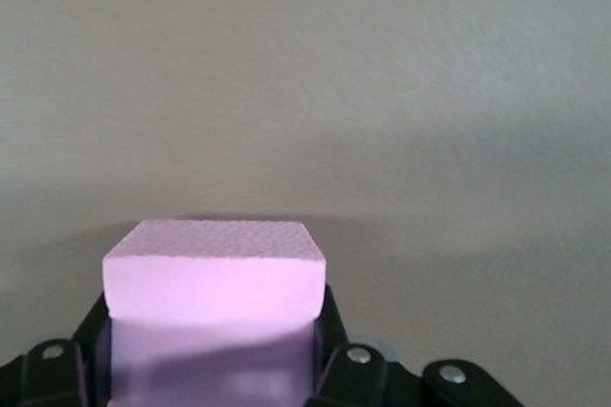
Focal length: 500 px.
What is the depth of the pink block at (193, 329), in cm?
12.8
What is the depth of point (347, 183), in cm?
21.2
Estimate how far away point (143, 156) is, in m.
0.207
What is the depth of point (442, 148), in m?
0.215
